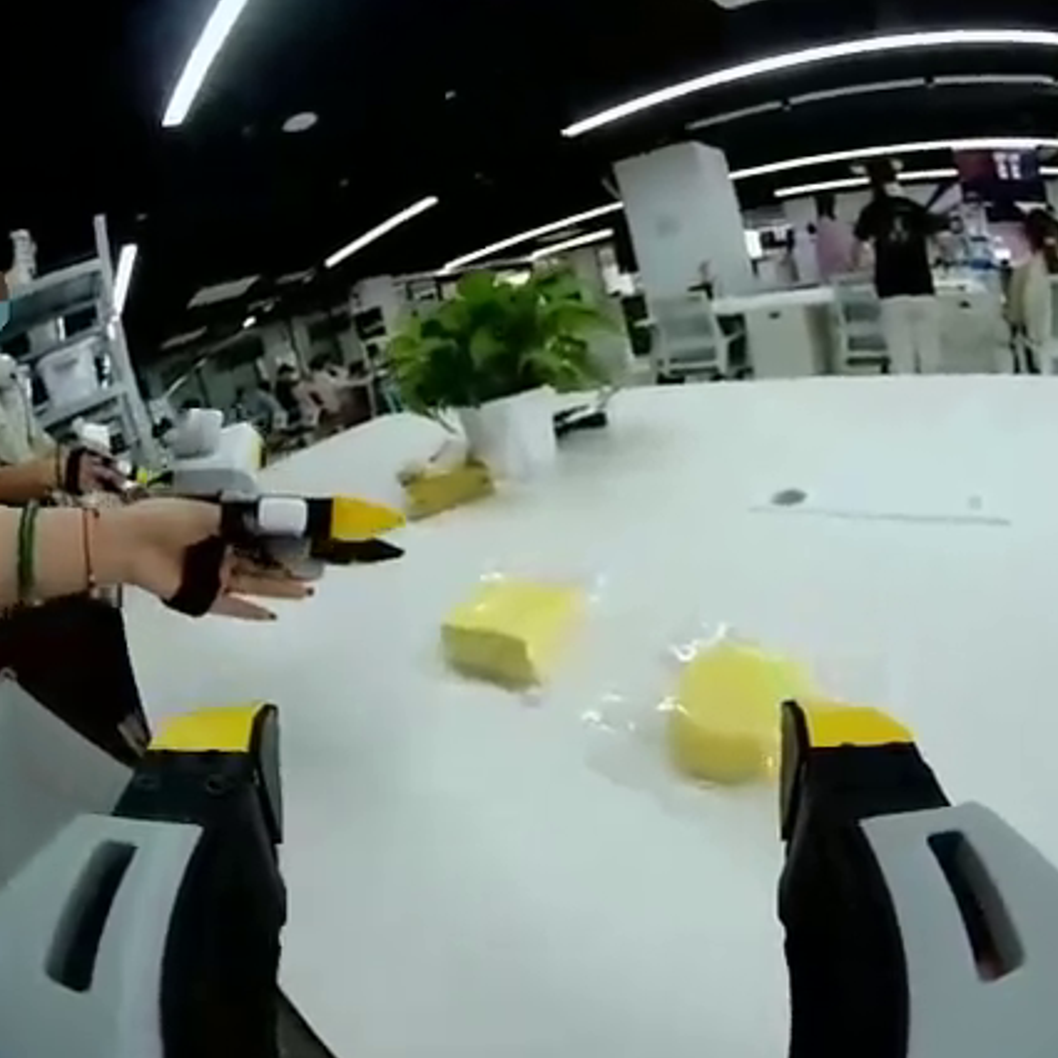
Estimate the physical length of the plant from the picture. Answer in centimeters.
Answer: Looks like 34.9cm.
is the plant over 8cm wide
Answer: yep
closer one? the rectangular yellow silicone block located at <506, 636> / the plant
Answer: The rectangular yellow silicone block is nearer the lens.
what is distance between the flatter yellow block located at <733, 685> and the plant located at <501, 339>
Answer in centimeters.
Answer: 60.5cm
